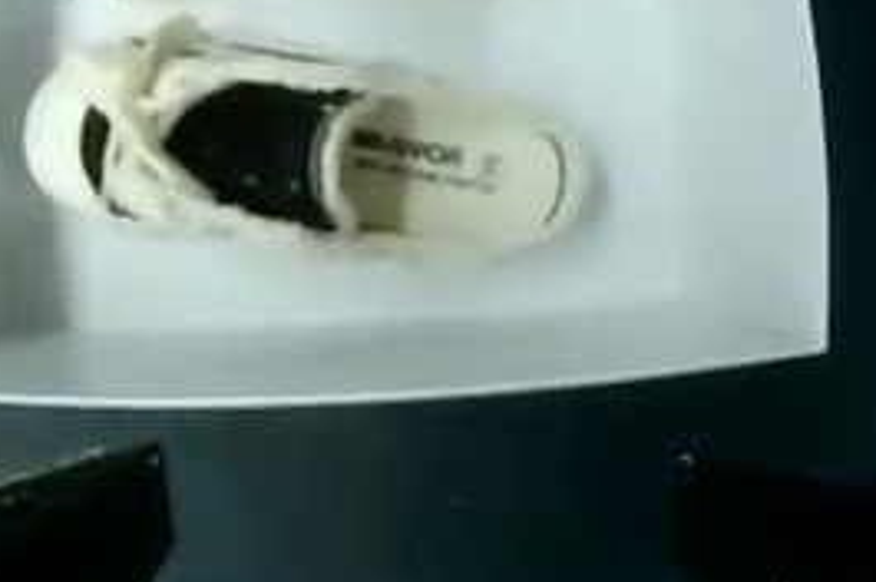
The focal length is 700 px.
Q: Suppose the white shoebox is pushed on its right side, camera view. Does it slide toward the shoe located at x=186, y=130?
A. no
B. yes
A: B. yes
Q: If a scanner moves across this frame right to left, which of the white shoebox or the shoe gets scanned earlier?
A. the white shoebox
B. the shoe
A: A. the white shoebox
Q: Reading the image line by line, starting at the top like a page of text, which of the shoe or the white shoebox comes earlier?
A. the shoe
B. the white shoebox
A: B. the white shoebox
